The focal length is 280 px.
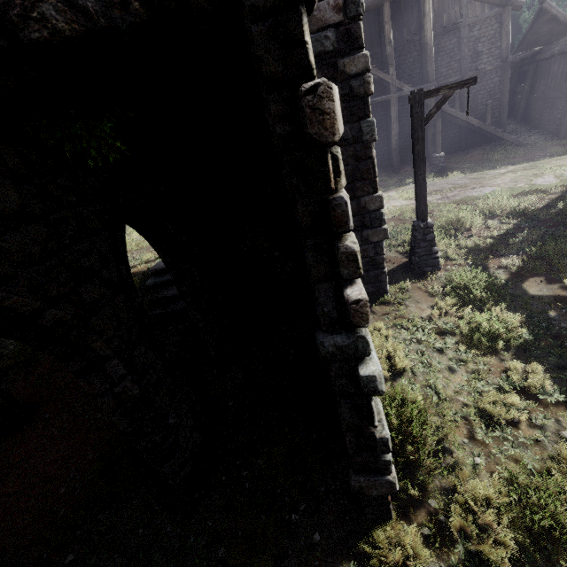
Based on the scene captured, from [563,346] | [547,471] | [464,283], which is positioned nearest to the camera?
[547,471]

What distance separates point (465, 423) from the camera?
5188 millimetres

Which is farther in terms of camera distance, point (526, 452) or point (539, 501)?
point (526, 452)

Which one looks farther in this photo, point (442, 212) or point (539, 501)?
point (442, 212)

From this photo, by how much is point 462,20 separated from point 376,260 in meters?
20.9

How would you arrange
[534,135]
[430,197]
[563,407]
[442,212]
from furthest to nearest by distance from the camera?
[534,135] → [430,197] → [442,212] → [563,407]

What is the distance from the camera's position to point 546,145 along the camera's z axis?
1803 cm

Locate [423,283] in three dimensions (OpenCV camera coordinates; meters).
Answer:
(4.45, 0.01, 8.99)

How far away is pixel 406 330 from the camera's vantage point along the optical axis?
23.9 ft

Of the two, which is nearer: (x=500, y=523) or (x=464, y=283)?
(x=500, y=523)

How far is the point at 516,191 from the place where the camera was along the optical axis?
513 inches

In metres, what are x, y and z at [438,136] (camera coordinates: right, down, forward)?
(9.65, -9.15, 17.69)

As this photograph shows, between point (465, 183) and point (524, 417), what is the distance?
14134mm

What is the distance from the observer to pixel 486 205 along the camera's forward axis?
1270 centimetres

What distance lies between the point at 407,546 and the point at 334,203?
4572 millimetres

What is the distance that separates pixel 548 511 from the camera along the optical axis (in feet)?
12.5

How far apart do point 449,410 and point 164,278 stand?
9.53 meters

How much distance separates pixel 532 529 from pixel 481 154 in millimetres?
22964

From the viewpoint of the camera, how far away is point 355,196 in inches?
275

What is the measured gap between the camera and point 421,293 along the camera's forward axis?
8562 millimetres

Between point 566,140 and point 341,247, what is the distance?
24213mm

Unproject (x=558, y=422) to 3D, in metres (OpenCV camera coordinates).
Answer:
(4.77, 2.41, 4.92)

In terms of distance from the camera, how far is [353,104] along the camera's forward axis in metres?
6.05
